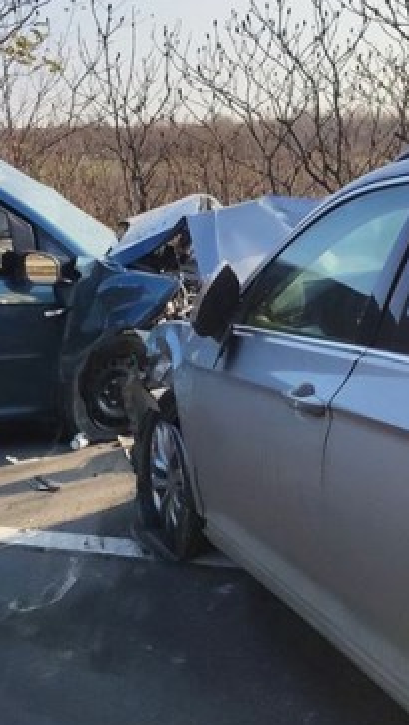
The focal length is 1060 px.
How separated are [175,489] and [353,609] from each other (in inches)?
69.0

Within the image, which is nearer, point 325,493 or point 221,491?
point 325,493

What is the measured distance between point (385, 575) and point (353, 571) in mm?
184

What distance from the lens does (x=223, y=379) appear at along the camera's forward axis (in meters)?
3.94

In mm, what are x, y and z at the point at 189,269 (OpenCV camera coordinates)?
(-103, -634, 7162)

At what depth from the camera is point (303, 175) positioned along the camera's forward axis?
479 inches

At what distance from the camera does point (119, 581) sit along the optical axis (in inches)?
175

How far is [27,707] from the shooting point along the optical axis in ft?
11.2

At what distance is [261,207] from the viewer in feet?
22.1

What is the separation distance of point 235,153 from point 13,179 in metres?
6.27

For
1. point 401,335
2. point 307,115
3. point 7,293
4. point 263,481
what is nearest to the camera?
point 401,335

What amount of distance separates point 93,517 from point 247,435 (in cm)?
176

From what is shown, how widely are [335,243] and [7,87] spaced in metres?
10.9

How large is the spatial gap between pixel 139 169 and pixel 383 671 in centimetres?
1101

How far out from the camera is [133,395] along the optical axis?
5.36 m

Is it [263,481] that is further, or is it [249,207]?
[249,207]

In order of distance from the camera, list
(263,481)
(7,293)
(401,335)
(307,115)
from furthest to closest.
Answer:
1. (307,115)
2. (7,293)
3. (263,481)
4. (401,335)

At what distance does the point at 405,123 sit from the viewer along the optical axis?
37.1ft

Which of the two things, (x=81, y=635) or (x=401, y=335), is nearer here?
(x=401, y=335)

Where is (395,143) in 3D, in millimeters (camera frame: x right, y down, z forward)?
(2064, -2373, 11445)

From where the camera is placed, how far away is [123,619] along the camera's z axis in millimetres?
4081

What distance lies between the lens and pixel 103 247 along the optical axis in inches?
274

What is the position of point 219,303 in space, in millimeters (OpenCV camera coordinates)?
(57, -227, 4038)
